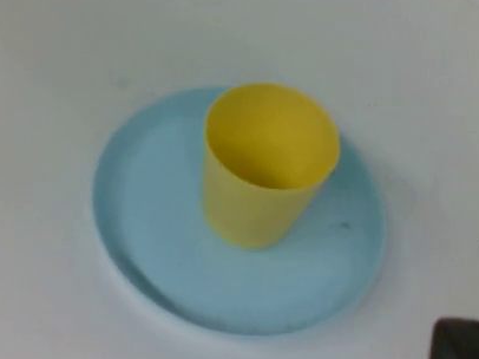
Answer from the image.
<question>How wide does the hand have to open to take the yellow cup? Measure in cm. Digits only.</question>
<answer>7.0</answer>
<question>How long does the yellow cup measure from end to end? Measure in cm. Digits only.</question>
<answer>10.2</answer>
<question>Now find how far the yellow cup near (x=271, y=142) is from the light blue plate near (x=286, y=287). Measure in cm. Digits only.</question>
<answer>9.0</answer>
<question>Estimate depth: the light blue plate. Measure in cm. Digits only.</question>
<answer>43.9</answer>
